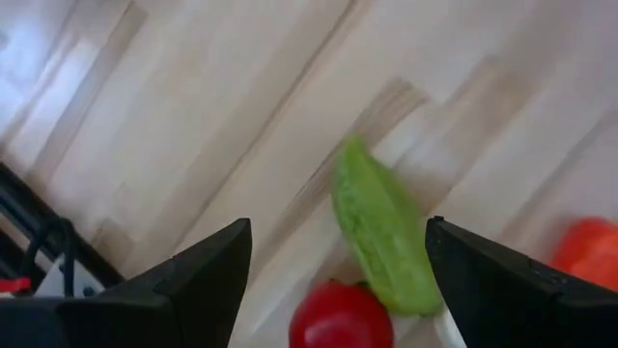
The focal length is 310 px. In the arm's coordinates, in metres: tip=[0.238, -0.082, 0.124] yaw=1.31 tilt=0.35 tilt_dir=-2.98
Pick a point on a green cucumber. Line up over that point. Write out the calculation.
Green cucumber: at (385, 243)
Going straight down, the gripper lands at: (349, 202)
Gap right in the image ≈ 0.022 m
Gap up in the image ≈ -0.025 m
Image right, in the arm's axes = (cos(yaw), sin(yaw)) = (cos(1.31), sin(1.31)) = (0.258, 0.966)
Image up, in the arm's axes = (-sin(yaw), cos(yaw)) = (-0.966, 0.258)
Move = gap right × image right + gap up × image up = 0.022 × (0.258, 0.966) + (-0.025) × (-0.966, 0.258) = (0.030, 0.015) m
Target = tip + move = (0.238, -0.082) + (0.030, 0.015) = (0.268, -0.067) m
Distance to move = √(0.030² + 0.015²) = 0.034 m
Lined up already (within 0.02 m)? 0.034 ≥ 0.02, so no
